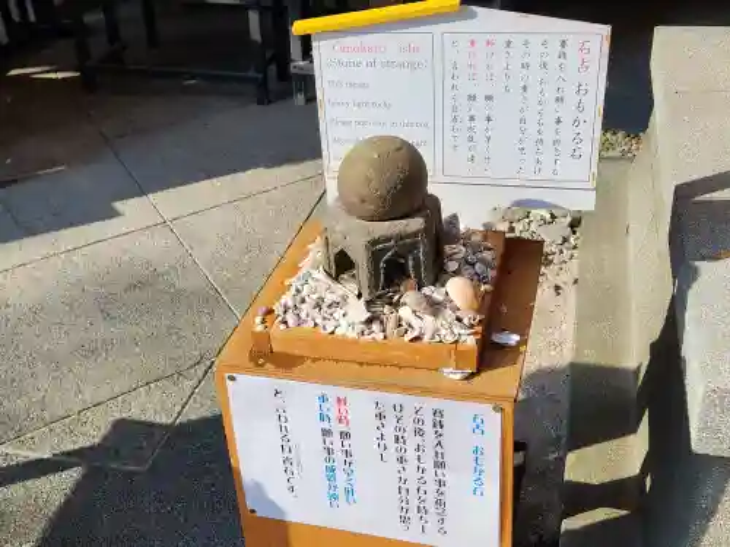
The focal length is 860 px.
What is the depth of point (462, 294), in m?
2.137
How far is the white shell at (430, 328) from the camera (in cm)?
206.6
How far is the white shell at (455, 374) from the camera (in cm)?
205.4
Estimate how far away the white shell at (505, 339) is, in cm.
217.2
